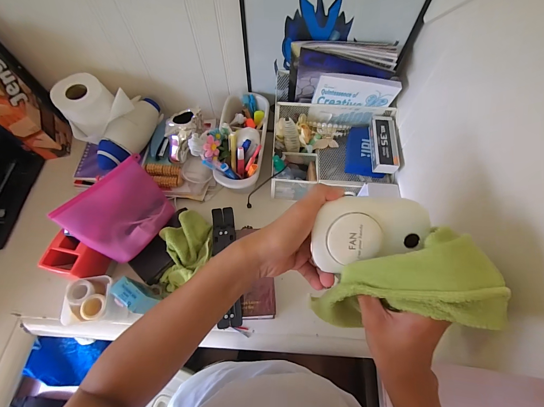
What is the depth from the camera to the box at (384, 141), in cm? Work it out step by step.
Edge pixels: (382, 116), (386, 174)
True span across the line of sight ≈ 11.7 cm
Span in pixels = sqrt((386 - 382)^2 + (174 - 116)^2) = 58 px
Focal length ≈ 270 px
Distance = focal length * true span / span in pixels = 270 * 11.7 / 58 = 54.5 cm
